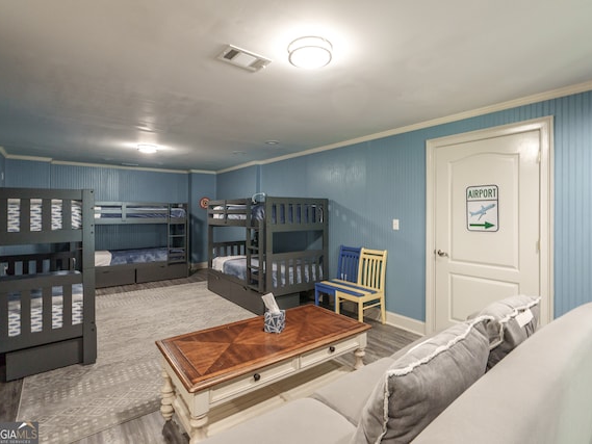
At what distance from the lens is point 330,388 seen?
1.56 metres

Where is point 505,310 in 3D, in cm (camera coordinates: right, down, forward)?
(92, 39, 136)

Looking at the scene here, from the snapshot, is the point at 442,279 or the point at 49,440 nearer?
the point at 49,440

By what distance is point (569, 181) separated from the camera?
243cm

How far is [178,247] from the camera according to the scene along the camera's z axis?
633 cm

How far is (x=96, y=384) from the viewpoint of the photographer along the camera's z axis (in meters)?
2.51

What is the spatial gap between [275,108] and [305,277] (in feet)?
7.52

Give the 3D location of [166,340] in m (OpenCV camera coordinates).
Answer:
(-0.85, 0.79, 2.11)

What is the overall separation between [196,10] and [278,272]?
304cm

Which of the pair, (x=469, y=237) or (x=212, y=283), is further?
(x=212, y=283)

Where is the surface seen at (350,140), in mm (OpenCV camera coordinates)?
(746, -1111, 4273)

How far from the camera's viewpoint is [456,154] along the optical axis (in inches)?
124

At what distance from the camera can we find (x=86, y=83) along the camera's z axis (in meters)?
2.49

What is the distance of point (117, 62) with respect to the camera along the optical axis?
215 centimetres

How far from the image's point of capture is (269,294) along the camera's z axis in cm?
232

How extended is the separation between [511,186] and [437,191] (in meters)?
0.70

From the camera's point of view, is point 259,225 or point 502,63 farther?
point 259,225

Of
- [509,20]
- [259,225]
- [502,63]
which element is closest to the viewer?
[509,20]

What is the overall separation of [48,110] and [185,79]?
1747mm

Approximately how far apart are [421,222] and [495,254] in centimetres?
80

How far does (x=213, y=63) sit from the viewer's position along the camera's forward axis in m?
2.14

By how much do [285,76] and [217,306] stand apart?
3.31 metres

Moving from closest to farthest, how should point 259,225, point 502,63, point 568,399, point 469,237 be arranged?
point 568,399 < point 502,63 < point 469,237 < point 259,225
